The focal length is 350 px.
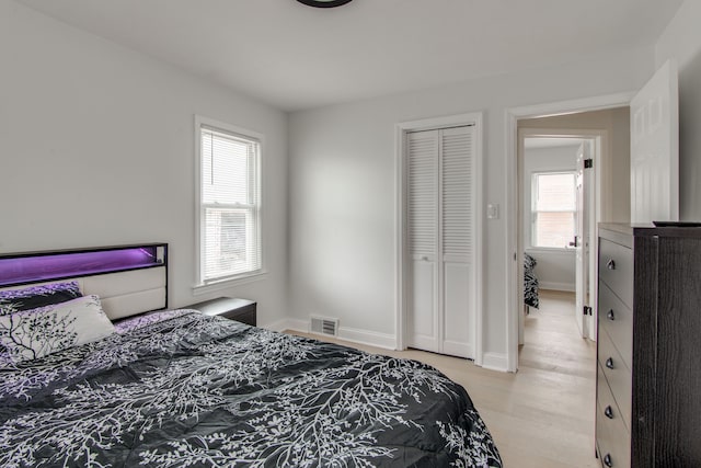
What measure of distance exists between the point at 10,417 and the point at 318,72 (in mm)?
2854

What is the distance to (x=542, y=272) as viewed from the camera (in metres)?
6.58

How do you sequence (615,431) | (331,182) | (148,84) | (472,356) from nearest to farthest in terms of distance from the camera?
1. (615,431)
2. (148,84)
3. (472,356)
4. (331,182)

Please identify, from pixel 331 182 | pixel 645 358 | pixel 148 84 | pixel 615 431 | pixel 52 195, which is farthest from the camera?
pixel 331 182

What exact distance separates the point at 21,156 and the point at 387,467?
256cm

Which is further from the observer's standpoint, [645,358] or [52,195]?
[52,195]

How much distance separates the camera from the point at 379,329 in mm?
3713

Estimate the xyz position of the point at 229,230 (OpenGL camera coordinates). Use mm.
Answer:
(-1210, 33, -3514)

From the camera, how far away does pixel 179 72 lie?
2936 millimetres

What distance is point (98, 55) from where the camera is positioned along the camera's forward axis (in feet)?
7.93

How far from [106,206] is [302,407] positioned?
209 centimetres

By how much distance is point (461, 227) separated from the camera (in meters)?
3.34

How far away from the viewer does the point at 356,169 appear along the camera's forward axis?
3.78 metres

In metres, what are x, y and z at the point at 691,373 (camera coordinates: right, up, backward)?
(1.12, -0.46, -1.16)

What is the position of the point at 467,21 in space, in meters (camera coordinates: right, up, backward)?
(0.74, 1.34, -2.22)

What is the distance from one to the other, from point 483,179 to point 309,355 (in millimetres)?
2222

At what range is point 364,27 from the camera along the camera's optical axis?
2.29 m

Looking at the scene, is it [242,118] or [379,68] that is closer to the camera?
[379,68]

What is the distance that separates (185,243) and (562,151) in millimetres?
6428

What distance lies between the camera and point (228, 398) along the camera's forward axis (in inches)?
55.8

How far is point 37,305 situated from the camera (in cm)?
192

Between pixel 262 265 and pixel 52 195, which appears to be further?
pixel 262 265

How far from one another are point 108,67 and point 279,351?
7.58ft
